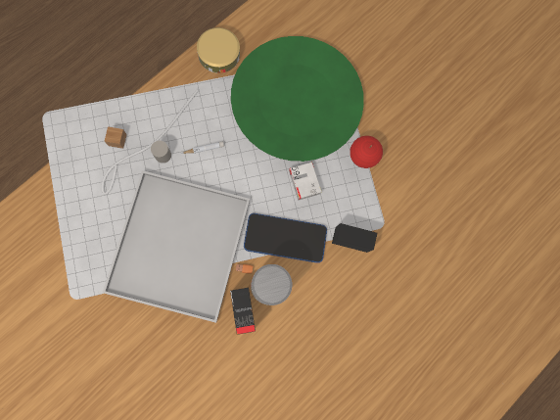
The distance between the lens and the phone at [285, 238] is 91 cm.
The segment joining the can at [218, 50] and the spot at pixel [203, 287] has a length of 46 cm.
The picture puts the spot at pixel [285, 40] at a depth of 97 cm.
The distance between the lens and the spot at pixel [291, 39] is 98 cm.
